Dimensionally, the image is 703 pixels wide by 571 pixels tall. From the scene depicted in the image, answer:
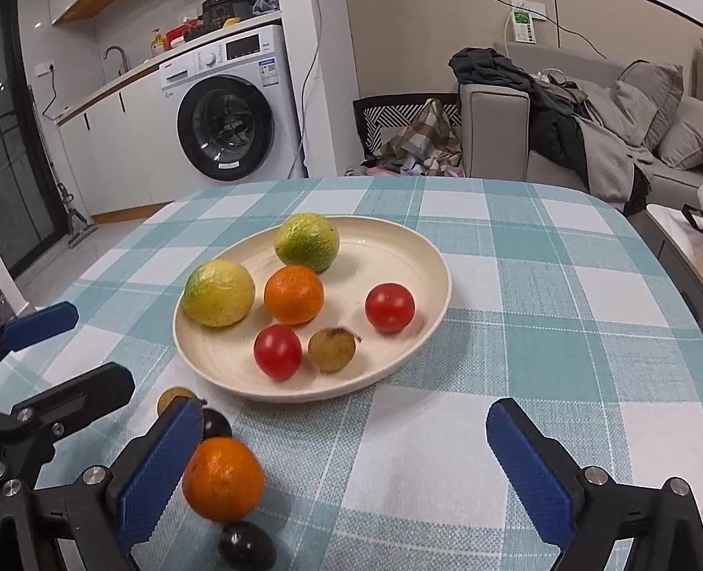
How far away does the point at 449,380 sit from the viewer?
0.188 m

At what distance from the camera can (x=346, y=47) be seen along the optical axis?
132.3 cm

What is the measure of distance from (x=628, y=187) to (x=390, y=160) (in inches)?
44.35

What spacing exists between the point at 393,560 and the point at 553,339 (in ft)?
0.547

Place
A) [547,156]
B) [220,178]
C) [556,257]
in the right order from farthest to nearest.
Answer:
[220,178], [547,156], [556,257]

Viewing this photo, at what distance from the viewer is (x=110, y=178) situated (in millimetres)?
1663

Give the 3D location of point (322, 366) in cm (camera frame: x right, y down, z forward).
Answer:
(-1.6, 4.5, 19.0)

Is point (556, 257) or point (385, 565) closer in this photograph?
point (385, 565)

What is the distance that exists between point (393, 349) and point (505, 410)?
4.47 inches

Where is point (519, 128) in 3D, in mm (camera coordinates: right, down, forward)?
(491, -468, 855)

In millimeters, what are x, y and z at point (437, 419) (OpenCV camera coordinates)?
(45, 70, 168)

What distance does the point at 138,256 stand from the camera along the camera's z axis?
14.96 inches

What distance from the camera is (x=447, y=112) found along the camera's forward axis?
148.6 cm

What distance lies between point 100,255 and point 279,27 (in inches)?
57.77

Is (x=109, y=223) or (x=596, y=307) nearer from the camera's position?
(x=596, y=307)

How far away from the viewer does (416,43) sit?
1336 mm

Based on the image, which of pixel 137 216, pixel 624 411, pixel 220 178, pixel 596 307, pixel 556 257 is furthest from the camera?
pixel 137 216

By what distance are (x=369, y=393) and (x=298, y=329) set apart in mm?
71

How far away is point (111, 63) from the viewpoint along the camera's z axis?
5.175 feet

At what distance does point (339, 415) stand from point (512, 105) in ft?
3.237

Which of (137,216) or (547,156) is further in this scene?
(137,216)

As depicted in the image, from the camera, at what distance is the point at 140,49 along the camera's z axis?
1513 mm

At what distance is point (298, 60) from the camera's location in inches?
42.51
